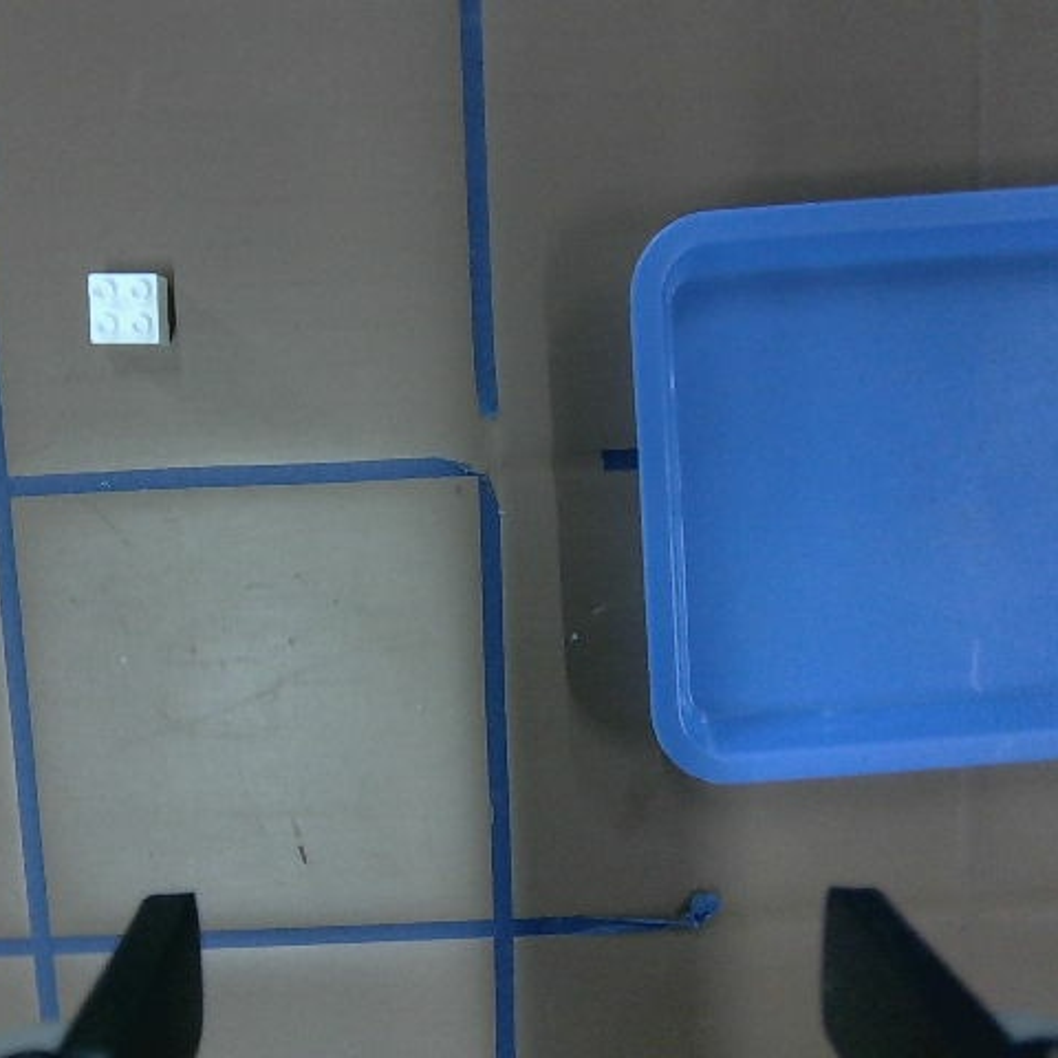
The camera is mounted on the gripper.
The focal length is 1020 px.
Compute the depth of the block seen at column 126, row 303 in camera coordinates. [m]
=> 0.472
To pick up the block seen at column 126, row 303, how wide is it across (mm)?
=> 35
